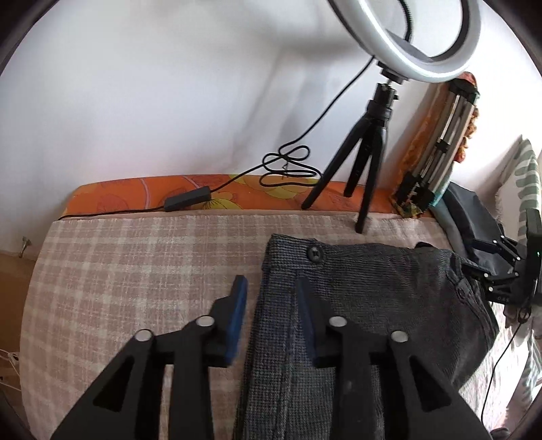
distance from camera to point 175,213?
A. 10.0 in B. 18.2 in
A.
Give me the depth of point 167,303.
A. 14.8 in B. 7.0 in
B.
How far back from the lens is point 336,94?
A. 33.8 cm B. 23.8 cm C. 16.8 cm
B.
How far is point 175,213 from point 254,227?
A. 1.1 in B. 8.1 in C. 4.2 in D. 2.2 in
C.
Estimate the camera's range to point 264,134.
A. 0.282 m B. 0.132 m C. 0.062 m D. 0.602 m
A.
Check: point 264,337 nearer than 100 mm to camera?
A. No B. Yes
A.
